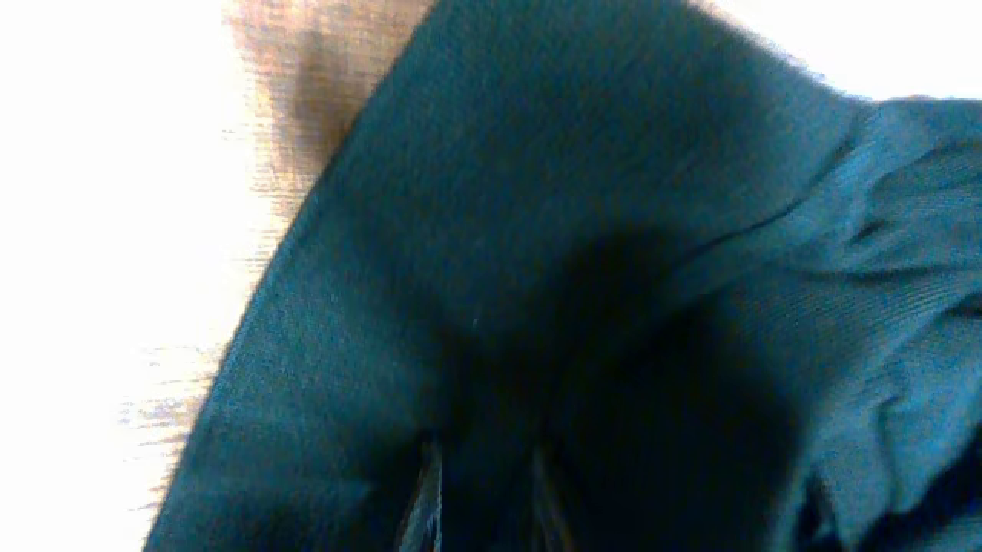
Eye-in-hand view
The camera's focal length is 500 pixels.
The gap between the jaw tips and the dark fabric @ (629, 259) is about 5 centimetres.
